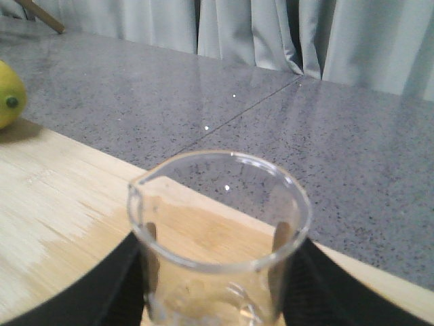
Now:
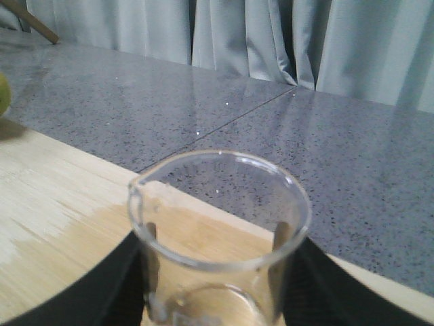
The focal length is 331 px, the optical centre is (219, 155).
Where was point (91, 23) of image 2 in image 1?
[95, 12]
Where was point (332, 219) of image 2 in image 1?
[338, 214]
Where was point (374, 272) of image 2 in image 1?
[377, 266]
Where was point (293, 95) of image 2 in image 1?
[300, 85]
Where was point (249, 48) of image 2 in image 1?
[255, 37]
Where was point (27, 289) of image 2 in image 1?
[59, 287]
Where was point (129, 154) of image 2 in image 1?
[142, 151]
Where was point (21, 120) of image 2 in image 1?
[35, 117]
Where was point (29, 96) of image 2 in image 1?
[40, 91]
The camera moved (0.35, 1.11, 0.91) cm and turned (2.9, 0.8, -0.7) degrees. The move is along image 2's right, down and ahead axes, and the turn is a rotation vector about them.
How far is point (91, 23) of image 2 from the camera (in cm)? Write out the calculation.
Match in image 1: (95, 12)
Lens distortion: small
With the camera's turn undone = (95, 12) rotated by (-2.9, -0.8, 0.7) degrees = (94, 29)
Parallax in y = 29 - 23 = 6 px, too small to triangulate
Depth: about 70.1 cm
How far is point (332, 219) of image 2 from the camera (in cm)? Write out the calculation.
Match in image 1: (338, 214)
Lens distortion: small
With the camera's turn undone = (338, 214) rotated by (-2.9, -0.8, 0.7) degrees = (333, 233)
Parallax in y = 233 - 219 = 14 px
Pixels from centre = 233 - 155 = 78 px
Depth = (focal length * move down - pixels from centre * move ahead) / parallax = (331 * 1.11 - 78 * 0.91) / 14 = (367.41 - 70.98) / 14 = 296.43 / 14 = 21.2 cm
